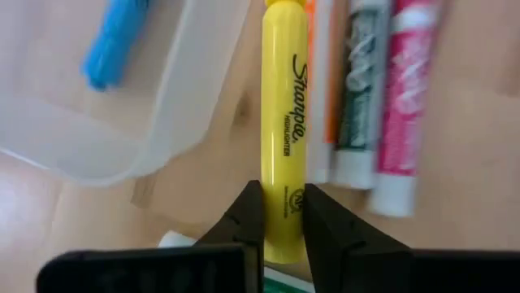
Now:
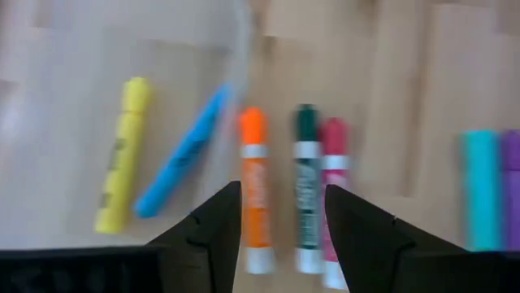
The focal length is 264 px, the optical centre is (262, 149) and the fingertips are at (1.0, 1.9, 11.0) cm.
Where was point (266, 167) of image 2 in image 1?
[315, 13]
